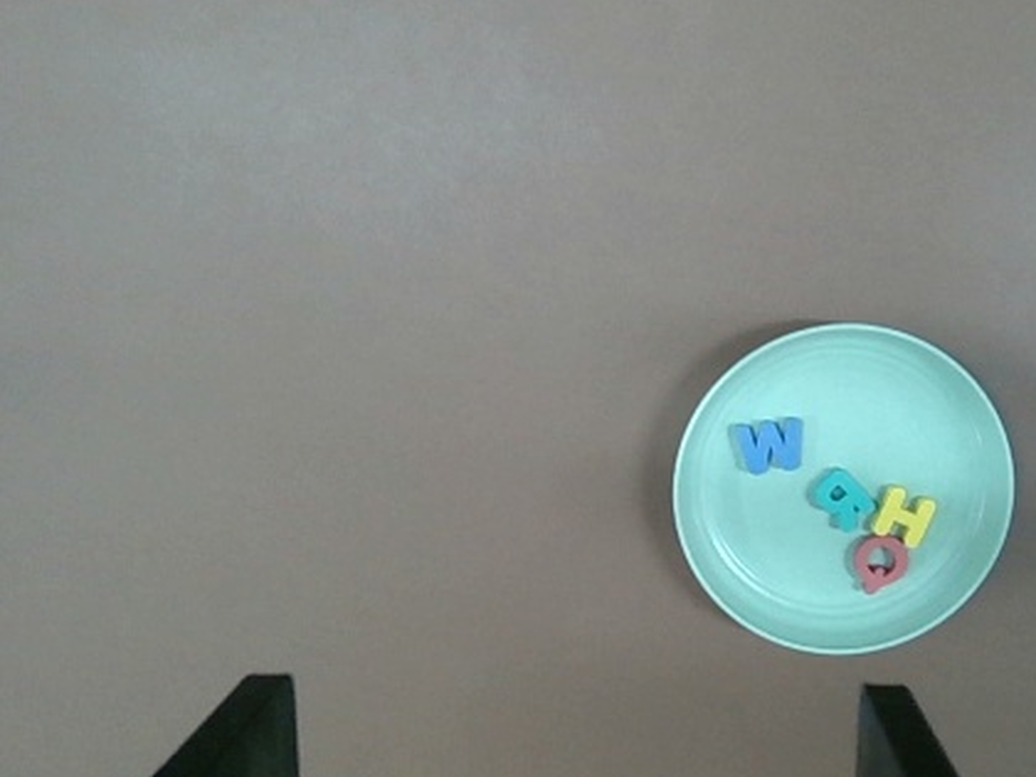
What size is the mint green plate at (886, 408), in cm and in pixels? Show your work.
Physical size ≈ 19.8 cm
Opposite edges: (674, 488), (1012, 488)
Size in the image = 1012 − 674 = 338 px
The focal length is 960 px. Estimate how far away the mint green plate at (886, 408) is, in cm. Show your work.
Depth = focal length × physical size ÷ size in the image = 960 × 19.8 ÷ 338 = 56.2 cm
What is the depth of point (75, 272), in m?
0.574
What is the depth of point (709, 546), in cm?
58.0
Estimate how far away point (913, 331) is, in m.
0.574
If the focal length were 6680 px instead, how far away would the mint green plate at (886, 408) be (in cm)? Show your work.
Depth = focal length × physical size ÷ size in the image = 6680 × 19.8 ÷ 338 = 391.3 cm
